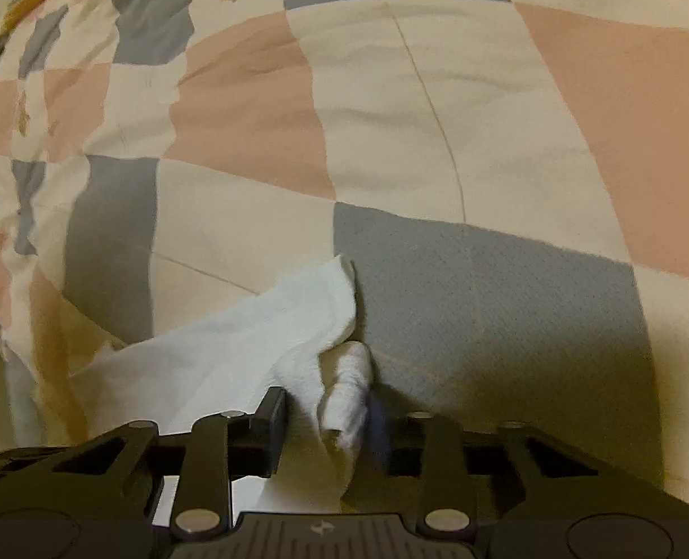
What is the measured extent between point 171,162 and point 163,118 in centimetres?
5.5

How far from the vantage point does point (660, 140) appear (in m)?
0.115

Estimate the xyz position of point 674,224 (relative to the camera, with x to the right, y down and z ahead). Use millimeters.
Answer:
(109, -20, 107)

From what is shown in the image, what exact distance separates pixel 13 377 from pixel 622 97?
1.888 ft

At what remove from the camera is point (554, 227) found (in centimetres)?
13.4

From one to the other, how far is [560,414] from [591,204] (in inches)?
2.83

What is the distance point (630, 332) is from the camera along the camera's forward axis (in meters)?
0.109

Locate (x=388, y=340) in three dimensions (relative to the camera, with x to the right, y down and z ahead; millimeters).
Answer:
(17, 23, 157)

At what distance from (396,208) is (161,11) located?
1.204 feet

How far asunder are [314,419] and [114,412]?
0.168 meters

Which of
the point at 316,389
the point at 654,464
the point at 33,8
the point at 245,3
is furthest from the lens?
the point at 33,8

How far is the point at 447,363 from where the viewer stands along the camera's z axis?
143 mm

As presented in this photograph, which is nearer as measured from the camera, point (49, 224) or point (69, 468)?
point (69, 468)

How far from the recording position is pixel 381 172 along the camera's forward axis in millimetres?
183

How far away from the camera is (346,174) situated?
19.2cm

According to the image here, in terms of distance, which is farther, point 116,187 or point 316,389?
point 116,187

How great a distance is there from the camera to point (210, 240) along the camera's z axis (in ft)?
0.710

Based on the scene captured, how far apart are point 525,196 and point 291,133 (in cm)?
12.5

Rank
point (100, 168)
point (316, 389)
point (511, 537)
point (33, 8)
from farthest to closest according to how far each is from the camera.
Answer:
1. point (33, 8)
2. point (100, 168)
3. point (316, 389)
4. point (511, 537)

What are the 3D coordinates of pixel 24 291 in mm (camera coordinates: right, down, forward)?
(-344, 8, 360)

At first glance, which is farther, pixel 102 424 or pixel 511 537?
pixel 102 424

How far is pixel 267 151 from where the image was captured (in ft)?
0.712

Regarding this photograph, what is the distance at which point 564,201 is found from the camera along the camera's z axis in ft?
0.439
